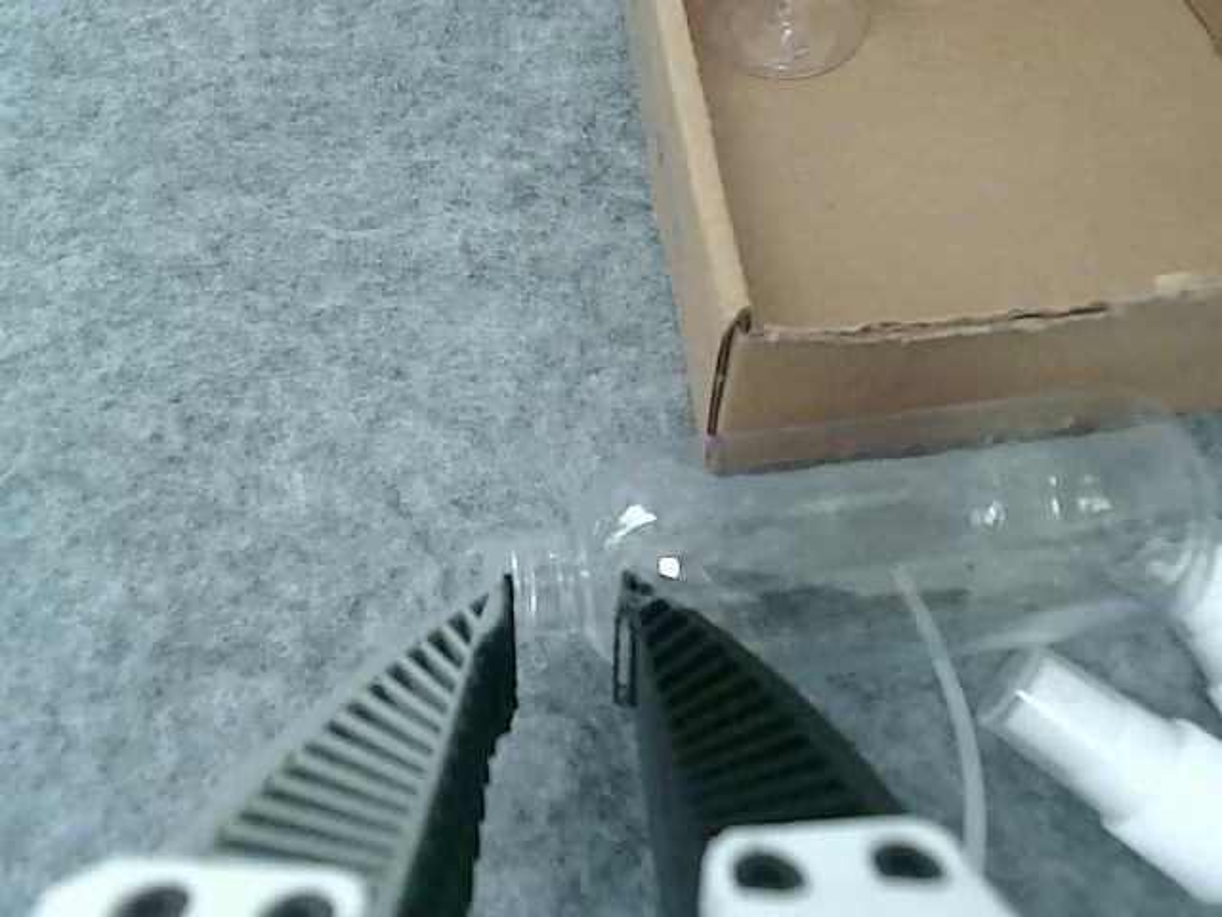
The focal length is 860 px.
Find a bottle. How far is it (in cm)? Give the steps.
Position in the image: (1142, 768)
Edges: (1095, 809), (1164, 718)
Span in pixels = sqrt((1164 - 1095)**2 + (809 - 718)**2) = 114 px
Real span ~ 1.9 cm
Depth = focal length * real span / span in pixels = 860 * 1.9 / 114 = 14.3 cm
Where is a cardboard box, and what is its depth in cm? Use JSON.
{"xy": [969, 214], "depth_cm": 20.7}
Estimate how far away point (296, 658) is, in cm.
17.1
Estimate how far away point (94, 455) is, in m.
0.19
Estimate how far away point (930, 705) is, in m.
0.16
